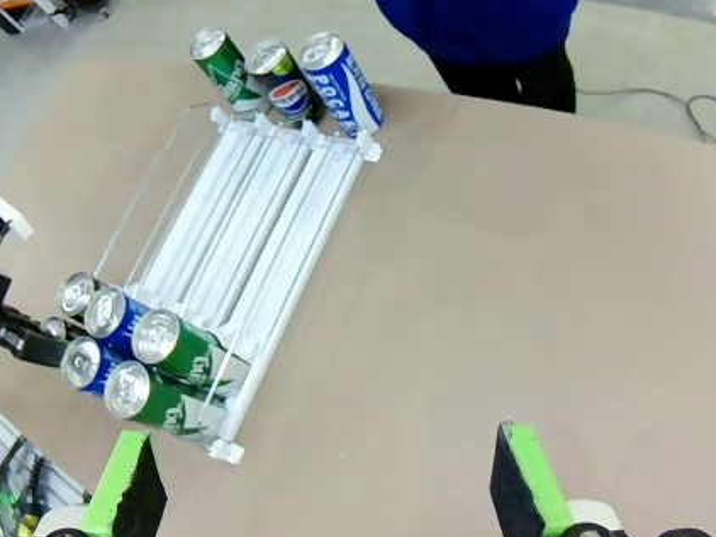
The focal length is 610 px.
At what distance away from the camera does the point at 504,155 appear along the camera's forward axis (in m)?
0.636

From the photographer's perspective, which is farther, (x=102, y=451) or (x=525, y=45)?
(x=525, y=45)

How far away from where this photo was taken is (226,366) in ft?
1.958

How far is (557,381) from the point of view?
20.84 inches

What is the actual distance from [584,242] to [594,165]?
0.086 meters

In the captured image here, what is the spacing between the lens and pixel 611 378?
1.682ft

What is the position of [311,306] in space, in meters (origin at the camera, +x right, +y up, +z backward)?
(-0.049, -0.040, -0.649)

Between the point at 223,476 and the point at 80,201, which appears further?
the point at 80,201

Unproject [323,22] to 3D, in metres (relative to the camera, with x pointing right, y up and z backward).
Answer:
(-0.121, 0.871, -2.084)

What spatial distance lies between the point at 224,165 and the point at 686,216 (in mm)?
542

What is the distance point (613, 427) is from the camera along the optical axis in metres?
0.496

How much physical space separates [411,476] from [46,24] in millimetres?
3230

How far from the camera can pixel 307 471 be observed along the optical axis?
1.899ft

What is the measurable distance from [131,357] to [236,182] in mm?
263

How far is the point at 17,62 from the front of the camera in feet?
9.195

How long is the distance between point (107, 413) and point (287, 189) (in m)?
0.347

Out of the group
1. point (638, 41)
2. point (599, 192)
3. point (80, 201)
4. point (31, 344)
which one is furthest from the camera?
point (638, 41)

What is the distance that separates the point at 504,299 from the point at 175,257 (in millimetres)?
398

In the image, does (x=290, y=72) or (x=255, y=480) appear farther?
(x=290, y=72)

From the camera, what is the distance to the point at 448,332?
0.585 metres

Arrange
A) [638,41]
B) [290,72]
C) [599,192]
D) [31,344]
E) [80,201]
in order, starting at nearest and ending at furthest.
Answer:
[31,344] → [599,192] → [290,72] → [80,201] → [638,41]

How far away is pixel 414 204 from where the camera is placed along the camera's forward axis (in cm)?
65.2

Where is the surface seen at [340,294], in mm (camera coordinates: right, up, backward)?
(-18, -27, -643)
